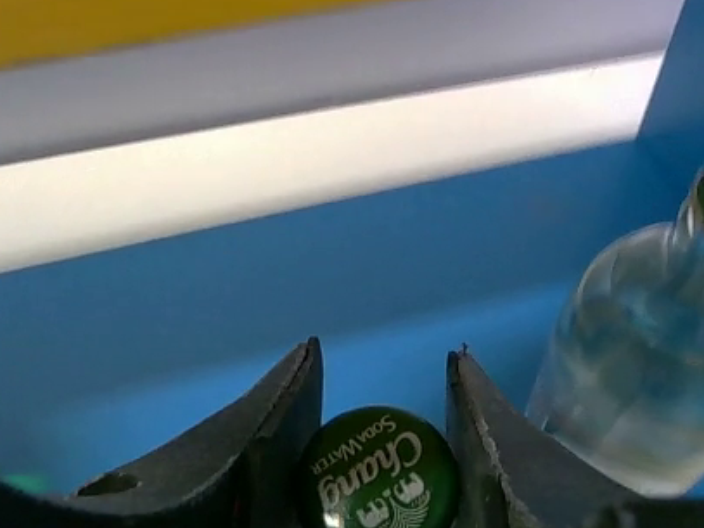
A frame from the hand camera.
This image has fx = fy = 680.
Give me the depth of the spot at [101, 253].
35.7 cm

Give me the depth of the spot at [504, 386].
29.4 cm

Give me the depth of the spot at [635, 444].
17.6 cm

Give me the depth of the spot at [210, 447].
9.0 cm

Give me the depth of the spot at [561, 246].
33.4 cm

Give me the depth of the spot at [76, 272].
35.1 cm

